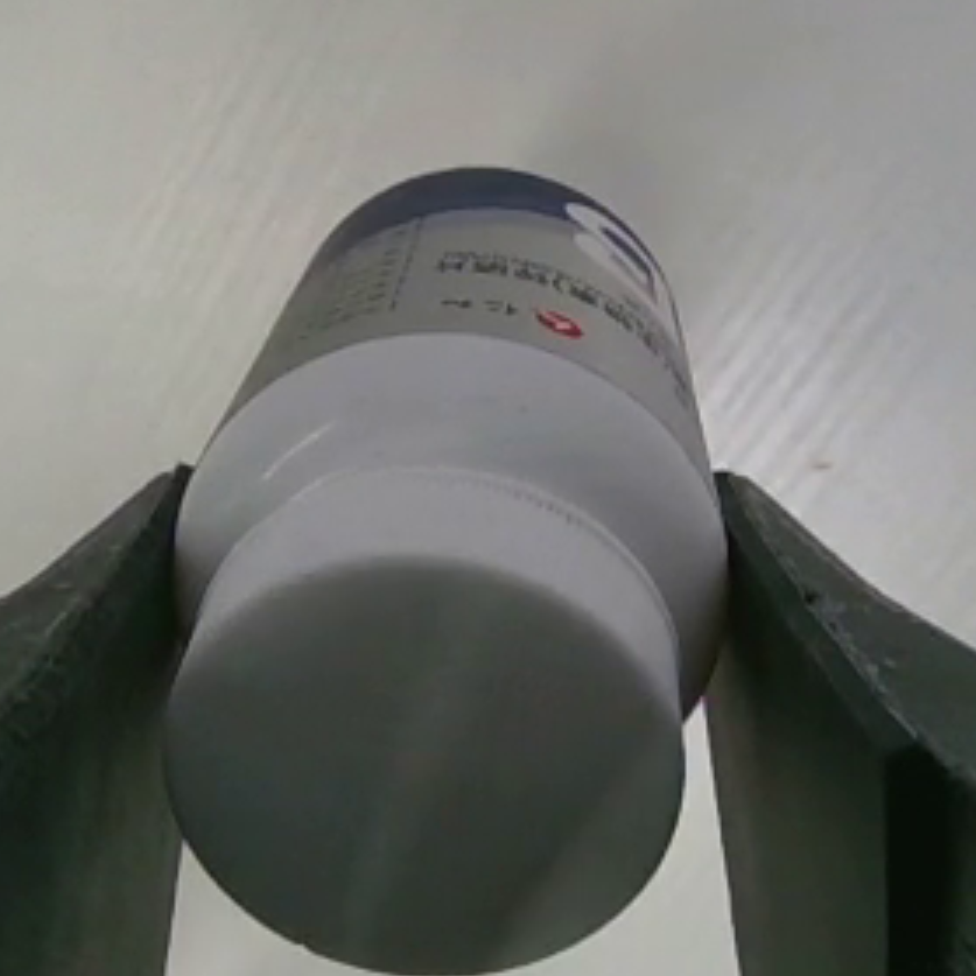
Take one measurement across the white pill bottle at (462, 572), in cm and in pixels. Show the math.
Physical size ~ 4.6 cm
Edge pixels: (181, 553), (722, 590)
Size in the image = sqrt((722 - 181)**2 + (590 - 553)**2) = 542 px
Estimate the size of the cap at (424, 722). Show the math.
Physical size ~ 3.8 cm
Edge pixels: (166, 722), (680, 722)
Size in the image = 680 - 166 = 514 px
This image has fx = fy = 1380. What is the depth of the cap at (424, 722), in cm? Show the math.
Distance = focal length * physical size / size in the image = 1380 * 3.8 / 514 = 10.2 cm
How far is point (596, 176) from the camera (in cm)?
24.9
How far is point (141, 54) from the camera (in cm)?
25.0
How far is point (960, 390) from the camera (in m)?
0.252
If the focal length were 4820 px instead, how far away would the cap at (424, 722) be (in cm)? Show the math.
Distance = focal length * physical size / size in the image = 4820 * 3.8 / 514 = 35.6 cm
